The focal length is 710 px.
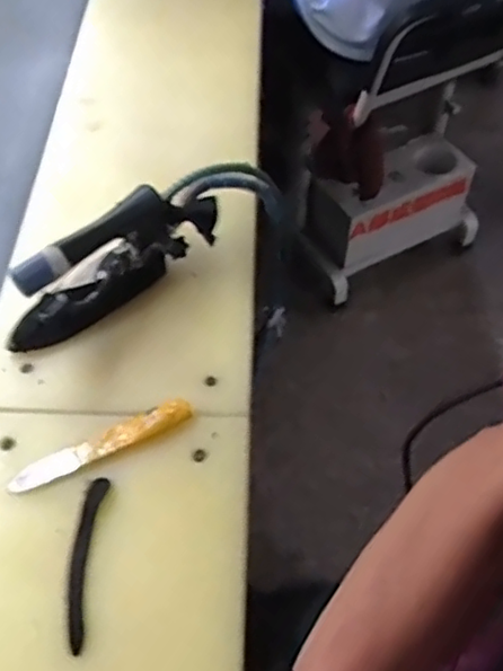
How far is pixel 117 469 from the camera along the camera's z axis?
0.63 m

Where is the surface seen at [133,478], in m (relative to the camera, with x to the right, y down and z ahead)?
(-0.103, 0.124, 0.625)

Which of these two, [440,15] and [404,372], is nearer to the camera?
[440,15]

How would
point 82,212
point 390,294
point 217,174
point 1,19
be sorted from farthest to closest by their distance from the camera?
point 390,294
point 1,19
point 82,212
point 217,174

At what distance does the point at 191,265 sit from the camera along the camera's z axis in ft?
2.40

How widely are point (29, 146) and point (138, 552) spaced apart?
561 mm

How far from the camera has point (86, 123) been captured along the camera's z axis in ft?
2.94

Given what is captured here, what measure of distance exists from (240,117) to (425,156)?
2.336 feet

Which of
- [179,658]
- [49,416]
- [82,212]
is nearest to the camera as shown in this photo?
[179,658]

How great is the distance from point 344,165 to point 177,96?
1.534ft

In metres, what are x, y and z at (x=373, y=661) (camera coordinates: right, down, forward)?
(0.063, 0.168, 0.385)

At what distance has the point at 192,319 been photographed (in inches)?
28.06

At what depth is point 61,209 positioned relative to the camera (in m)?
0.81

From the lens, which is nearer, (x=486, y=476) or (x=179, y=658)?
(x=486, y=476)

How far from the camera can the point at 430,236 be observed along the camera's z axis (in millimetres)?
1602

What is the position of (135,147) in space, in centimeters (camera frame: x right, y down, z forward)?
(-14.4, -23.6, 86.7)

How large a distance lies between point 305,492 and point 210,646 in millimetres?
857

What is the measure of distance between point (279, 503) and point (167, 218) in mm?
808

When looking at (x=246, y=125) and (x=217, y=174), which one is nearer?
(x=217, y=174)

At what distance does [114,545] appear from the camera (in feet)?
1.98

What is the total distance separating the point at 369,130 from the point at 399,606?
95.3 cm

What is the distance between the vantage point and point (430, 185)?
148.0 centimetres

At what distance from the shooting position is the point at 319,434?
1.45 meters
